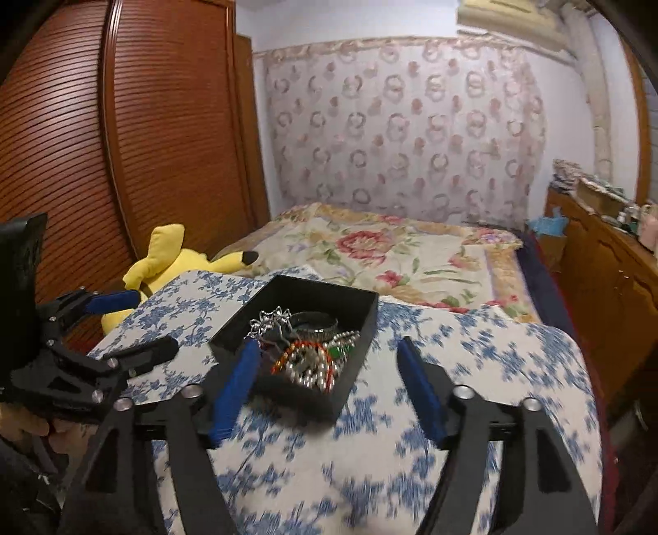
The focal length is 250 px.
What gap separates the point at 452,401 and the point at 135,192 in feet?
3.33

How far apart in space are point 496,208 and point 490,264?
3.603ft

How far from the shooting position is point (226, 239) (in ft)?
4.00

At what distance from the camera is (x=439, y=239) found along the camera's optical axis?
1118mm

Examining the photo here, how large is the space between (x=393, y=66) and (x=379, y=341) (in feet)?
6.69

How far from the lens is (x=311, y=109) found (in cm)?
176.8

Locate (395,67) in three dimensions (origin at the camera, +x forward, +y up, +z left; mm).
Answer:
(1368, 1583, -514)

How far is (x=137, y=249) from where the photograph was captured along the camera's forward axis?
0.74 m

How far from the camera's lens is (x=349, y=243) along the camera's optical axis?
114.8 cm

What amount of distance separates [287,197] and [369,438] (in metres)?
2.34

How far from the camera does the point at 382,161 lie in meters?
1.83

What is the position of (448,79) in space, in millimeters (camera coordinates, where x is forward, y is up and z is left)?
(1271, 1461, -892)

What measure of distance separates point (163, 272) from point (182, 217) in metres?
0.42

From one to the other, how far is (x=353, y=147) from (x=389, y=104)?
1.544ft

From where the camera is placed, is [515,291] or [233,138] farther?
[233,138]

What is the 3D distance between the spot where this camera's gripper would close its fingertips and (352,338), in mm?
149

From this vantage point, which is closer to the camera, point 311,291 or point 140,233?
point 311,291

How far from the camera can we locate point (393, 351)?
262mm

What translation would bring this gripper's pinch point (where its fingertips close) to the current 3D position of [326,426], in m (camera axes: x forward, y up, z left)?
(0.067, -0.093, 0.002)

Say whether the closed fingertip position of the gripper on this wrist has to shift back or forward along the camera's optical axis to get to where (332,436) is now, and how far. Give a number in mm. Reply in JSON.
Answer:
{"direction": "forward", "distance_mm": 57}

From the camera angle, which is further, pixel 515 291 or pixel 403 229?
pixel 403 229

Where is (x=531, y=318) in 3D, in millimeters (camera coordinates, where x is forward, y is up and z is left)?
(602, -127, -642)

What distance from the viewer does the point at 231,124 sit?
1.06 metres

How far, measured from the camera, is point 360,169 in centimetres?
192.8

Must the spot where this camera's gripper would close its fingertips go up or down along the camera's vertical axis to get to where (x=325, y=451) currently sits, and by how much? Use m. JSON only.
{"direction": "down", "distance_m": 0.107}

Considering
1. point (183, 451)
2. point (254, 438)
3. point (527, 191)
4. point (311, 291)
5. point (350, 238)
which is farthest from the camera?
point (527, 191)

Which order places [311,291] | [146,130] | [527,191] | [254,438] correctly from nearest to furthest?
1. [254,438]
2. [311,291]
3. [146,130]
4. [527,191]
